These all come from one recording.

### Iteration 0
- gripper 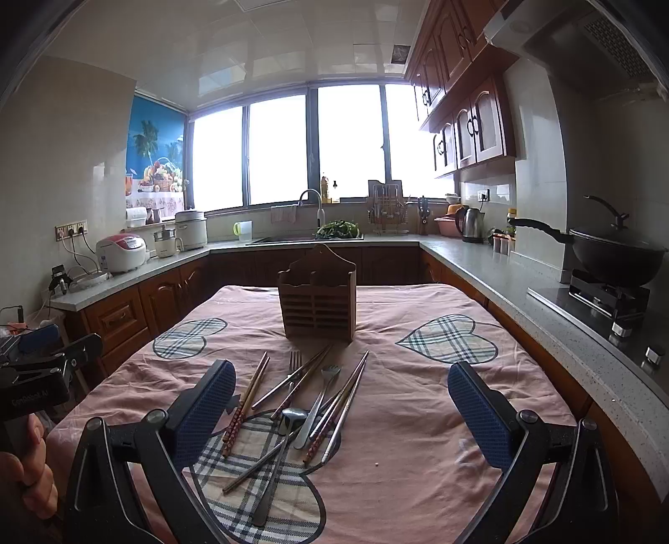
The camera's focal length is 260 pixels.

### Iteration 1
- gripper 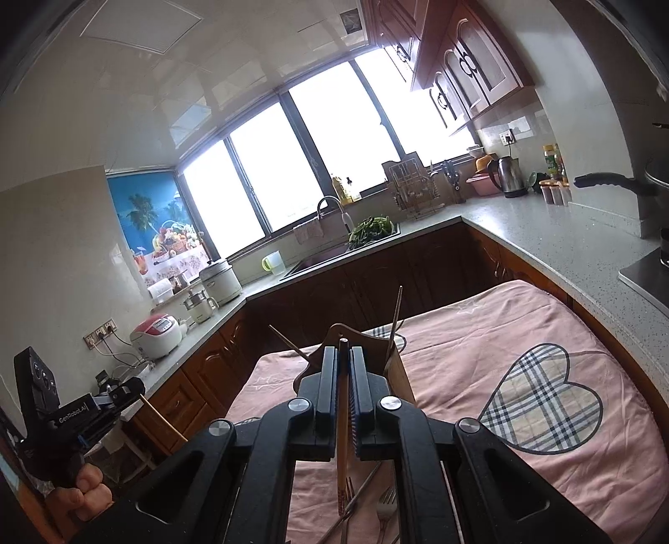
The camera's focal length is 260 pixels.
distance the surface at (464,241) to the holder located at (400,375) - 1.115 m
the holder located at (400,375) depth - 0.333 m
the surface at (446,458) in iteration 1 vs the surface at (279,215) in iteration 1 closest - the surface at (446,458) in iteration 1
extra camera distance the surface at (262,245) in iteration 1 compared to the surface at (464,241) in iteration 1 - 0.878 m

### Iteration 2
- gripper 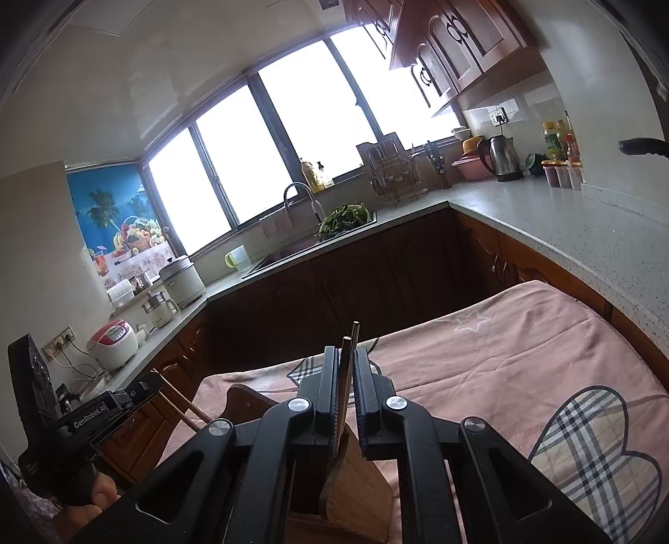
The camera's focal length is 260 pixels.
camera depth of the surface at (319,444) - 0.065 m

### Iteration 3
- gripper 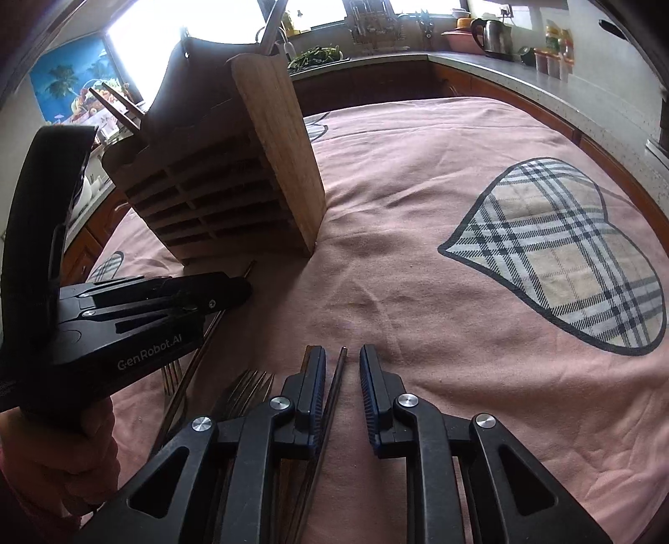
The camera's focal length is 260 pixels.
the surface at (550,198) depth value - 0.148 m
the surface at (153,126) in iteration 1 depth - 1.229 m
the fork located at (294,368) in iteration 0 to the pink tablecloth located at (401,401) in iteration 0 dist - 0.187 m
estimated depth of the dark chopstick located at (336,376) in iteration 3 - 0.120 m
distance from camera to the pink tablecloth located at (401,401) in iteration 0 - 0.318 m
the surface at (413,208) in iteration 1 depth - 1.582 m
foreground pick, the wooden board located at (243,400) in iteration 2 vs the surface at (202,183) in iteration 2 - the wooden board located at (243,400) in iteration 2
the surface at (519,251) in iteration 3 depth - 0.135 m
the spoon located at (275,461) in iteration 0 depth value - 0.233 m
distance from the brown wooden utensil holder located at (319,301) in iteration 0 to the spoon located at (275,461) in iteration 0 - 0.307 m
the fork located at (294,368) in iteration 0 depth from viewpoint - 0.414 m
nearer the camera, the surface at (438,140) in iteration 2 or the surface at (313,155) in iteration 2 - the surface at (438,140) in iteration 2
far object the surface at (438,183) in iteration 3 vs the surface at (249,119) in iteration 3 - the surface at (438,183) in iteration 3
